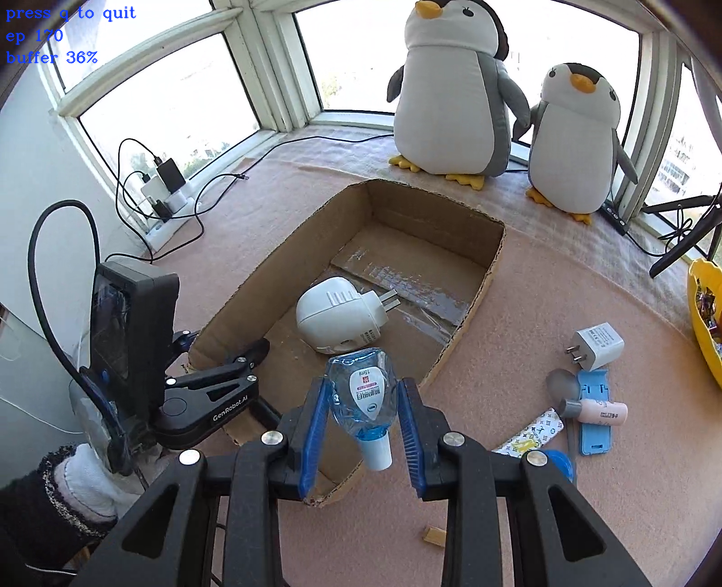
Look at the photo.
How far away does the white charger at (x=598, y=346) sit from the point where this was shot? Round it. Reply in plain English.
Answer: I'd estimate 17 centimeters.
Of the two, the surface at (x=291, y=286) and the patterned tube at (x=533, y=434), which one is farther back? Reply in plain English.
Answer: That's the surface at (x=291, y=286).
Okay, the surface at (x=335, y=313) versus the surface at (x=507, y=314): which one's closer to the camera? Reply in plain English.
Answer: The surface at (x=335, y=313) is closest.
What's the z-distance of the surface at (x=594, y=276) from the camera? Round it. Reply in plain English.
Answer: It's about 24 centimeters away.
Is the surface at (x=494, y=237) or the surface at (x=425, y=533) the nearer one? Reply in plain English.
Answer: The nearer one is the surface at (x=425, y=533).
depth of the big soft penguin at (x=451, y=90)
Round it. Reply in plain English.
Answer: About 25 centimeters.
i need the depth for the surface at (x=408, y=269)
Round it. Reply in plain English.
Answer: Roughly 28 centimeters.
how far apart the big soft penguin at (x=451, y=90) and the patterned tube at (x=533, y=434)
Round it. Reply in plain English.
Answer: Estimated: 38 centimeters.
